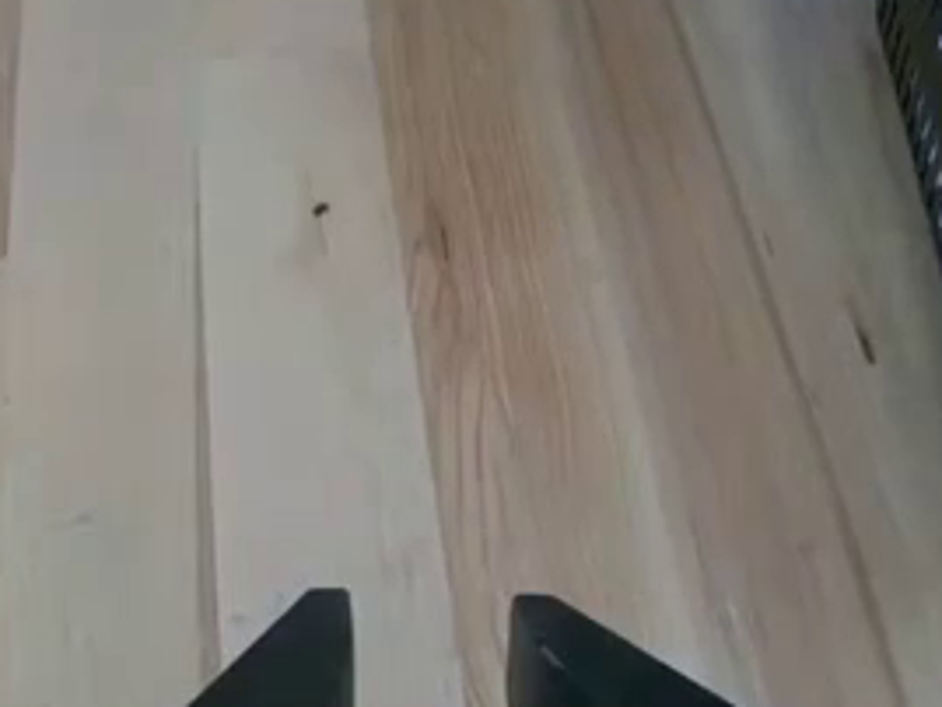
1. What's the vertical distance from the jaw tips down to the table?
Approximately 9.4 cm
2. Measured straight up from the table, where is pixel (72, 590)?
Approximately 0.0 cm
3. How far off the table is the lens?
Approximately 20.0 cm
